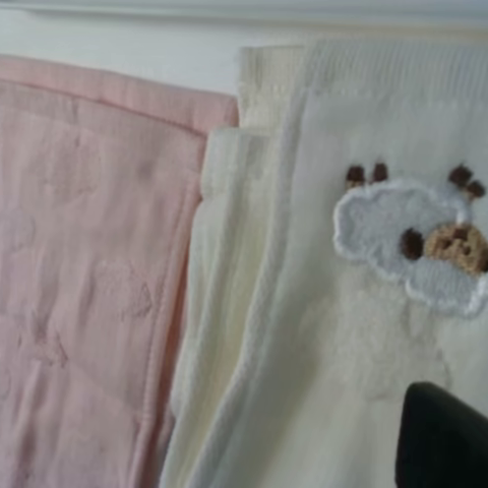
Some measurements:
**Question:** Measure how far the pink towel @ (x=54, y=200) is from the gripper's fingertips. In mm, please. Format: JSON
**Answer:** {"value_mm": 190}

